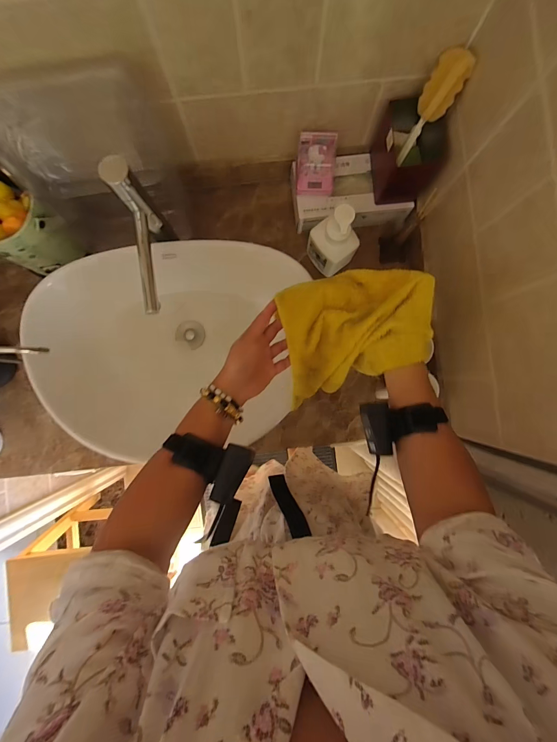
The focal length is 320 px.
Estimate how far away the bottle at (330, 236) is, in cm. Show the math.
Edges: (307, 256), (355, 212)
Real size across the view: about 12.7 cm
Size in pixels = sqrt((355 - 307)^2 + (256 - 212)^2) = 65 px
Depth = focal length * real size / size in pixels = 320 * 12.7 / 65 = 62.5 cm
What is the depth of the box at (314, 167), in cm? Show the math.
Edges: (318, 131), (313, 195)
Real size across the view: about 12.4 cm
Size in pixels = sqrt((318 - 313)^2 + (195 - 131)^2) = 64 px
Depth = focal length * real size / size in pixels = 320 * 12.4 / 64 = 62.0 cm
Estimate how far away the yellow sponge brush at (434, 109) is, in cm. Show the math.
Edges: (463, 47), (398, 166)
Real size across the view: about 22.4 cm
Size in pixels = sqrt((463 - 398)^2 + (166 - 47)^2) = 136 px
Depth = focal length * real size / size in pixels = 320 * 22.4 / 136 = 52.7 cm
